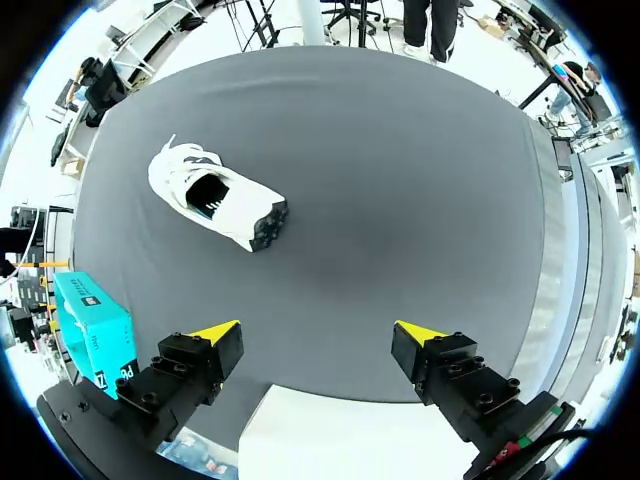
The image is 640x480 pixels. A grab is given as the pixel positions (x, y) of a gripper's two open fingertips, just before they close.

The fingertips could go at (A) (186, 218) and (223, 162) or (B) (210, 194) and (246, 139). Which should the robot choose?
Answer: A

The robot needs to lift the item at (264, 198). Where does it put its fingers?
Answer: [[186, 218], [216, 160]]

